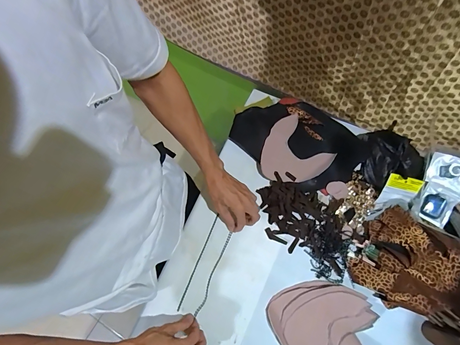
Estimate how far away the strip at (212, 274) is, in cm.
62.5
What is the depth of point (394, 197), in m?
0.61
